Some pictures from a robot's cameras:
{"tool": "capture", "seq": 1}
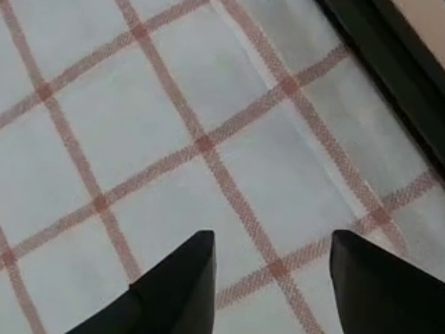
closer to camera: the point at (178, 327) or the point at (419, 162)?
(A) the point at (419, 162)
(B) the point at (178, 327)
B
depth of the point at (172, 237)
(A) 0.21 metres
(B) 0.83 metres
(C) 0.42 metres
A
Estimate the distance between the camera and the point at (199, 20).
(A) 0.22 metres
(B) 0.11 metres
A
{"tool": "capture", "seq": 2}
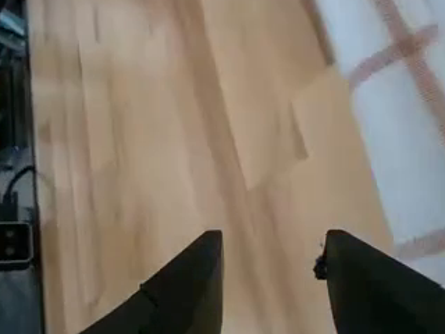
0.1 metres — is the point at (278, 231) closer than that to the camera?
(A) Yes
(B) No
B
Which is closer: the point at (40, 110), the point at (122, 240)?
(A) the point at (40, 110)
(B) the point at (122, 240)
B
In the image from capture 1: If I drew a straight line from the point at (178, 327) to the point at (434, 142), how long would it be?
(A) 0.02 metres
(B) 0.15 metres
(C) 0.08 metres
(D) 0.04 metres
B
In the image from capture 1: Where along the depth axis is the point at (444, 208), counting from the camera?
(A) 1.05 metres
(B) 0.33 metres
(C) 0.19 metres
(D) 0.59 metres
C
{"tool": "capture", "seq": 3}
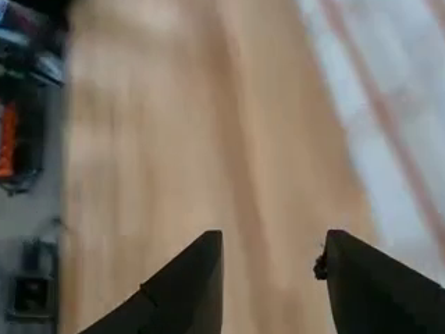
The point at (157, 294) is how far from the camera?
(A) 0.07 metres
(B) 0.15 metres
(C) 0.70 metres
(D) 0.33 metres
A
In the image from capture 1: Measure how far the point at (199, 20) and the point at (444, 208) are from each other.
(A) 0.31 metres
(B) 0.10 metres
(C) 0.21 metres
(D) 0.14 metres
D
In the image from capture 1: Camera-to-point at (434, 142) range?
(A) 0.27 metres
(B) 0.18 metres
B
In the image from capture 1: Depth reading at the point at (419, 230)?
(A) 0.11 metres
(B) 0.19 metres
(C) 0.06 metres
B
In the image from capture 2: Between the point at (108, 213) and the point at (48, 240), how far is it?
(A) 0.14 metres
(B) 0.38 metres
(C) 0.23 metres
A
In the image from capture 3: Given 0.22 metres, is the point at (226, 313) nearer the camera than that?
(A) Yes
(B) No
B
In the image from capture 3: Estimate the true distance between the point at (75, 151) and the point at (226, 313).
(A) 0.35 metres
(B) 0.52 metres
A
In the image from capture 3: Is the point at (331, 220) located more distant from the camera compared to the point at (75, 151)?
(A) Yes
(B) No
B
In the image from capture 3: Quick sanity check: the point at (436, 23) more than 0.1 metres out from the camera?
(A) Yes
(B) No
A
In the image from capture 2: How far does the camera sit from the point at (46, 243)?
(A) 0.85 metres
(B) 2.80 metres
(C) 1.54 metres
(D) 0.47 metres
D
